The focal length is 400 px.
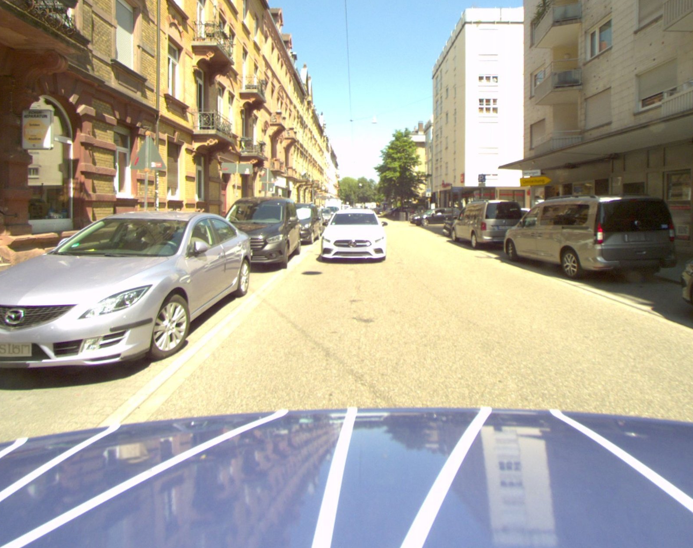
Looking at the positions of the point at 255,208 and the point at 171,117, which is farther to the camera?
the point at 171,117

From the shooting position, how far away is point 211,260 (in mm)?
5438

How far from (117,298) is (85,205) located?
742 cm

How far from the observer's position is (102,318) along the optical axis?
10.9 feet

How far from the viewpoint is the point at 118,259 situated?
5541mm

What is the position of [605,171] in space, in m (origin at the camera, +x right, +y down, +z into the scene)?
(10.15, -3.97, 14.85)

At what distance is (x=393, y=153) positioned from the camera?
54820 millimetres

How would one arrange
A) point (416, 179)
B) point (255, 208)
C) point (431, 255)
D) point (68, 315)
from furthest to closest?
point (416, 179), point (431, 255), point (255, 208), point (68, 315)

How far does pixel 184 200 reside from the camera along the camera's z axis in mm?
15102

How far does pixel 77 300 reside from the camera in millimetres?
3462

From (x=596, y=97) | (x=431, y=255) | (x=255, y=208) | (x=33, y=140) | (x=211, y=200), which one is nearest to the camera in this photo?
(x=33, y=140)

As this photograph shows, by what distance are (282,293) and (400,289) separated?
229 centimetres

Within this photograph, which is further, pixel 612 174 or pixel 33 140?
pixel 612 174

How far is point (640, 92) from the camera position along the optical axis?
12030 millimetres

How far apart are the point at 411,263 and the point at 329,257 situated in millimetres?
2421

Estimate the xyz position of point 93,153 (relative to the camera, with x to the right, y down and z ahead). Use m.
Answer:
(-6.37, -3.02, 9.71)

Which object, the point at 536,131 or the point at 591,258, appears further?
the point at 536,131

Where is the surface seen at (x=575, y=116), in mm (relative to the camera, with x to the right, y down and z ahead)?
(10690, -7283, 17338)

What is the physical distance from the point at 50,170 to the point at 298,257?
650 cm

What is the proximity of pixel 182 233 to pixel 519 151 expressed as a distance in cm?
3475

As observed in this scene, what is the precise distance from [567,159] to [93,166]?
55.0 ft

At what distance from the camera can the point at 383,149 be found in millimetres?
54855

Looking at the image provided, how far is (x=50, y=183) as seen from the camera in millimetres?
9024
